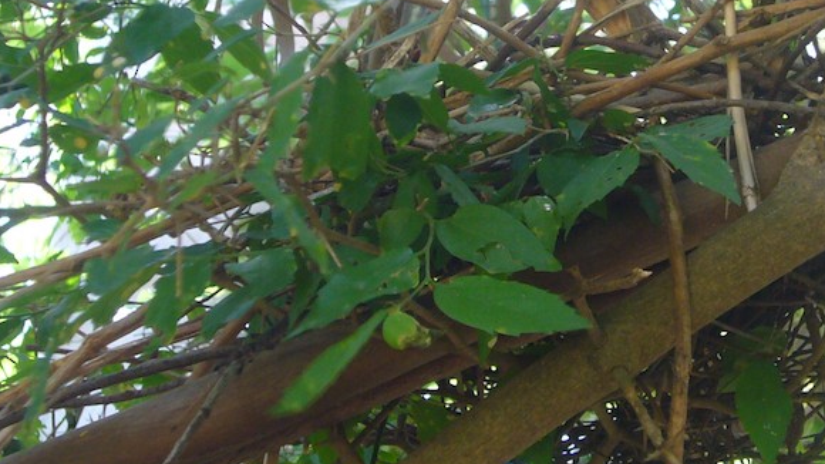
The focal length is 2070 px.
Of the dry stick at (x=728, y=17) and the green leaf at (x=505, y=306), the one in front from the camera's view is the green leaf.
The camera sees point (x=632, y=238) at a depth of 0.95 m.
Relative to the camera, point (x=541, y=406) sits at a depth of 0.96 m.
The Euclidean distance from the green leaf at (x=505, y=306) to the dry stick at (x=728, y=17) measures 0.23 m.
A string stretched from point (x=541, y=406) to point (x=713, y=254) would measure 0.11 m.
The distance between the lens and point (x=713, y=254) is 0.94 m.
